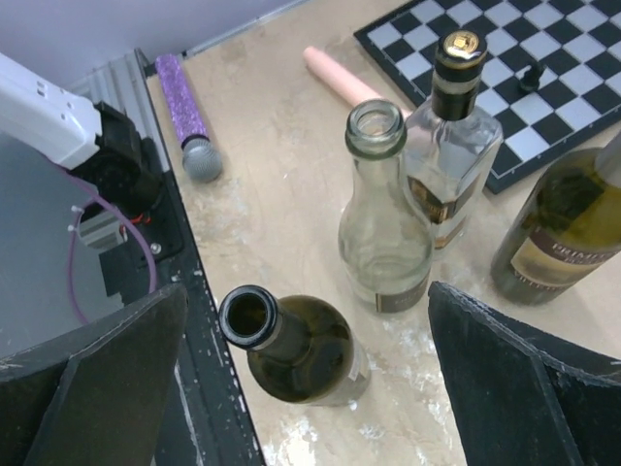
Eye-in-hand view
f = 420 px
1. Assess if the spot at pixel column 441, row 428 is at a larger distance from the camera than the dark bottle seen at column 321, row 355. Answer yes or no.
Yes.
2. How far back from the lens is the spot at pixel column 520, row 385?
About 8.1 cm.
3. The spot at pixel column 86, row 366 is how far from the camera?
About 8.0 cm.
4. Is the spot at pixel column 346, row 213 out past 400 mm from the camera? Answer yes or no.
No.
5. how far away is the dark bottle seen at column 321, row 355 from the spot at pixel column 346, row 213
About 10.2 cm.
